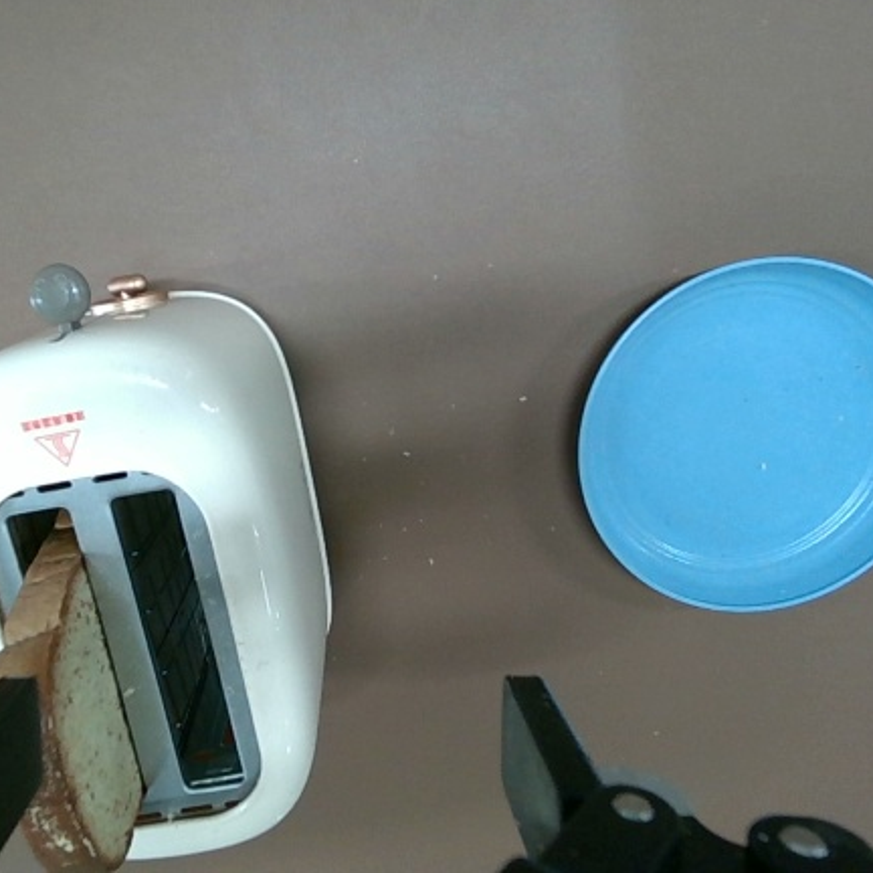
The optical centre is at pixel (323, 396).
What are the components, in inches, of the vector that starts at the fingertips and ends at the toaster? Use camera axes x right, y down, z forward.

[-2.2, -2.1, 4.6]

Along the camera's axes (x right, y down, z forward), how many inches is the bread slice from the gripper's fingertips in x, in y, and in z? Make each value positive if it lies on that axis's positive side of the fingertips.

[-2.7, 3.0, 3.4]

